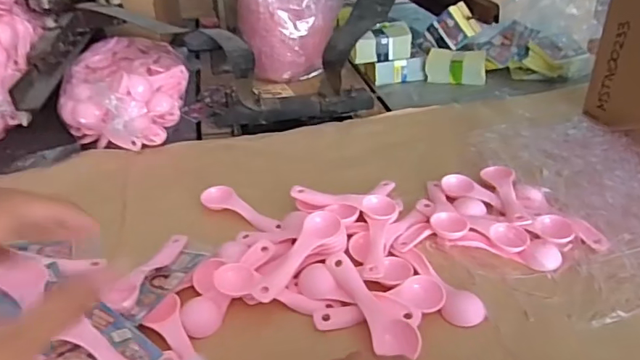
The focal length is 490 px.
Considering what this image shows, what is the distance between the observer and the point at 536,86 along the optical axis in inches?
30.85

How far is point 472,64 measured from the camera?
2.594ft

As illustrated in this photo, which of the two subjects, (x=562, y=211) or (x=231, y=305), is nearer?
(x=231, y=305)

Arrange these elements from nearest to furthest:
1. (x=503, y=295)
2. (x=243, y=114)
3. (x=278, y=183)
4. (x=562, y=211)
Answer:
(x=503, y=295) → (x=562, y=211) → (x=278, y=183) → (x=243, y=114)

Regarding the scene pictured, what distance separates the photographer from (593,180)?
528mm

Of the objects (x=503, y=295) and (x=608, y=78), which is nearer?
(x=503, y=295)

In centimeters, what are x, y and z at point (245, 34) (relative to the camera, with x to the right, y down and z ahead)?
(-12.1, -23.8, 79.6)

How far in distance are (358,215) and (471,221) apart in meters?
0.111

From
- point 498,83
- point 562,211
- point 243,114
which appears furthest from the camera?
point 498,83

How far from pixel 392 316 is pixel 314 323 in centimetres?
6.5

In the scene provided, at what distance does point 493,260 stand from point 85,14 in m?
0.798

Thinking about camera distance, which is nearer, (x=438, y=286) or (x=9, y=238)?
(x=9, y=238)

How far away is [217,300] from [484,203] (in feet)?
0.945

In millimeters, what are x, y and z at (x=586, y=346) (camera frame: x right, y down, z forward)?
(209, 131, 382)

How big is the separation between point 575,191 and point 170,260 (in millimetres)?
424

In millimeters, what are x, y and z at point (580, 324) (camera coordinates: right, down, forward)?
(212, 117, 397)

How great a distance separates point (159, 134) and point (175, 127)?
0.043 meters

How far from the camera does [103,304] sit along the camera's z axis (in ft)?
1.287

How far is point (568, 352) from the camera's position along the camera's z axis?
37.8 centimetres

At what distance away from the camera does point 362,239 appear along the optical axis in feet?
1.555

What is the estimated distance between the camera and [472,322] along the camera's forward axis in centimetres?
40.1

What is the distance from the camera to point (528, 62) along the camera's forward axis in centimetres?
79.2

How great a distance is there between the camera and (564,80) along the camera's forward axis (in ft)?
2.616
